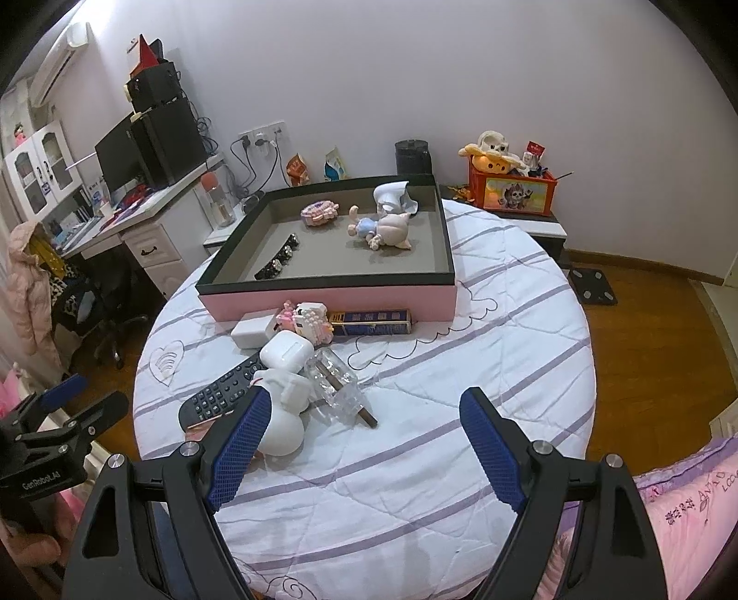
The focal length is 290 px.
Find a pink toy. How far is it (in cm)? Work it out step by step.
Pixel: (321, 211)
Edges: (302, 220), (338, 205)
Size in the image = √((338 − 302)² + (220 − 205)²) = 39 px
True size ≈ 5.9 cm
Distance = focal length × true size ÷ size in the image = 290 × 5.9 ÷ 39 = 43.9 cm
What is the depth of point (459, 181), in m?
1.105
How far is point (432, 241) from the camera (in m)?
0.354
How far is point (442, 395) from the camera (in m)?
0.222
